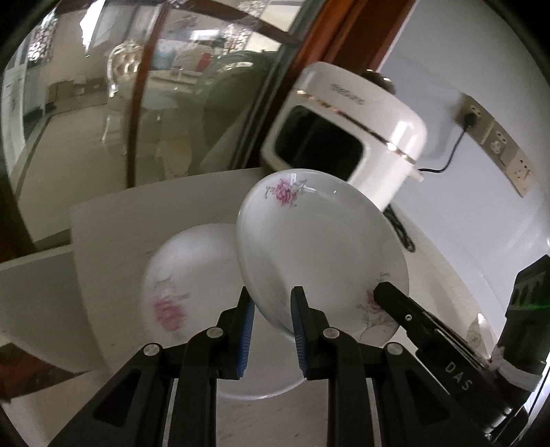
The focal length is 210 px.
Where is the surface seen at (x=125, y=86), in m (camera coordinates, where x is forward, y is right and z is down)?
(0.181, -0.196, -0.195)

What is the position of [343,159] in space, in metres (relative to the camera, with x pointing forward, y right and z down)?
(0.213, 0.080, -0.079)

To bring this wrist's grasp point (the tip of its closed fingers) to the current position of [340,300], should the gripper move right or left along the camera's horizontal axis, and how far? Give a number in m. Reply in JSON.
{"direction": "right", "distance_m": 0.052}

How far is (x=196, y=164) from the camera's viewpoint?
0.43m

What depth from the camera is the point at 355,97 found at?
0.584 feet

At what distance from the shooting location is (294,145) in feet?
0.78

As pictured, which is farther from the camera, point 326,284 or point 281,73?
point 281,73

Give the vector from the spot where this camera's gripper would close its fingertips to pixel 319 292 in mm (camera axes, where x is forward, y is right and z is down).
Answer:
(13, 35, 9)

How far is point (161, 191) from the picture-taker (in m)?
0.21

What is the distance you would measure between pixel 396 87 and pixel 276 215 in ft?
1.45

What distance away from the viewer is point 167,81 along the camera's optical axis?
0.23 metres

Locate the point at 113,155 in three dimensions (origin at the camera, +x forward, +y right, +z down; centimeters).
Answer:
(25.5, -25.3, -12.1)

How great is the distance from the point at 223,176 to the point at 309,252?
0.568 ft

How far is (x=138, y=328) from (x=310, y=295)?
4.91 inches

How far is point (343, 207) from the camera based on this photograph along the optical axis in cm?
18.2

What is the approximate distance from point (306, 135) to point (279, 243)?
143mm

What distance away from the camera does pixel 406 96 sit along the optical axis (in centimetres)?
31.7

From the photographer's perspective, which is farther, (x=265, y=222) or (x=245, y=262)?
(x=265, y=222)

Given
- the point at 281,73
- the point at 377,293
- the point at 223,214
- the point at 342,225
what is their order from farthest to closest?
the point at 281,73, the point at 223,214, the point at 342,225, the point at 377,293

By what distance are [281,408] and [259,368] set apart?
3.7cm

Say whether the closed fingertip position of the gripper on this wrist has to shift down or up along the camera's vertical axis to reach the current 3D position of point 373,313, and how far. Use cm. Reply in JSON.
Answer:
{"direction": "down", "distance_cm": 2.8}

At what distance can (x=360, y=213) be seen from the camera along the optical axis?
18.0cm

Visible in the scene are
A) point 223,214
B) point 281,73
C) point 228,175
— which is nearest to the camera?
point 223,214

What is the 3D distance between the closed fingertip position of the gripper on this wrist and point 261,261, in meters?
0.02

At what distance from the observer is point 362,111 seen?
7.10 inches

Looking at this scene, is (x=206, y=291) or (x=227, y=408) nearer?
(x=227, y=408)
